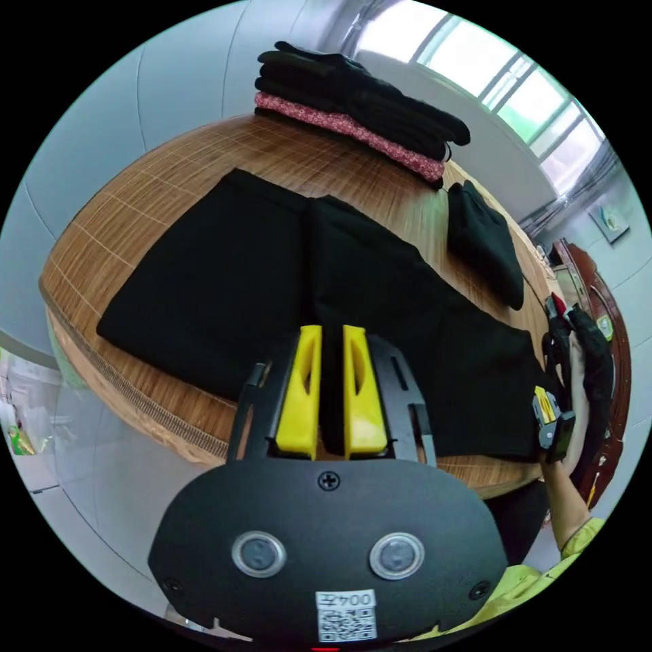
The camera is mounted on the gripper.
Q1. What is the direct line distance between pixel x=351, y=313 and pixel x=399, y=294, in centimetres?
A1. approx 7 centimetres

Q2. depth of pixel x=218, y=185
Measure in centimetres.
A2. Depth: 21 centimetres.

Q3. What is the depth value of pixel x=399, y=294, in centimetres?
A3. The depth is 22 centimetres.

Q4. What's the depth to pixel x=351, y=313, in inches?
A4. Around 8 inches.

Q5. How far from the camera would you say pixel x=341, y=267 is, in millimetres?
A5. 201 millimetres.

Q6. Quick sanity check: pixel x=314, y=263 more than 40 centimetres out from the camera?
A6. No

